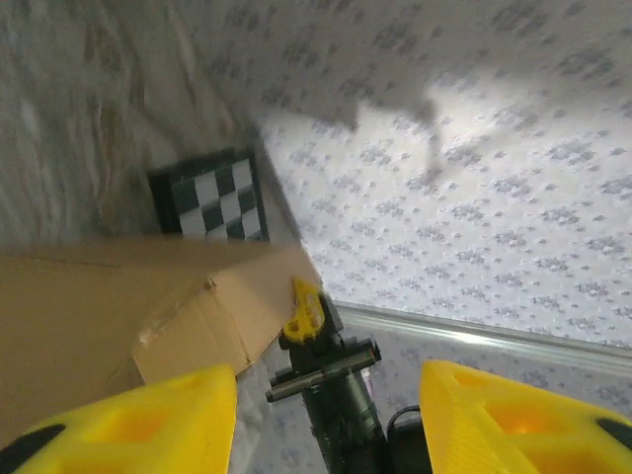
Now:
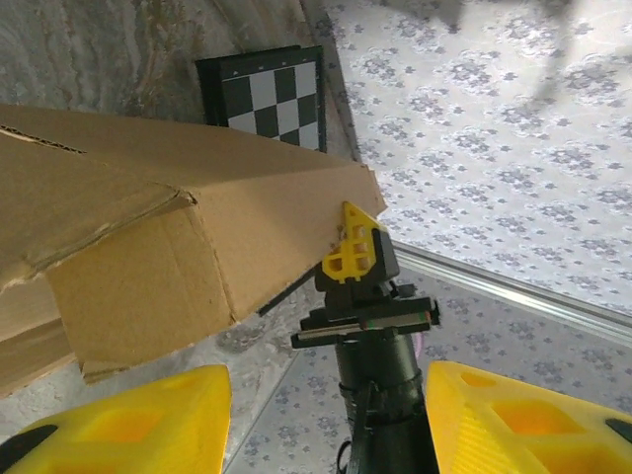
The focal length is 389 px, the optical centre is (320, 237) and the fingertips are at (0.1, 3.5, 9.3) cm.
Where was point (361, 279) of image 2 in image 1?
[316, 335]
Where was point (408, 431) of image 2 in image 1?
[372, 453]
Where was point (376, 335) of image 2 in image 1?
[335, 376]
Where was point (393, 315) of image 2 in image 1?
[346, 357]
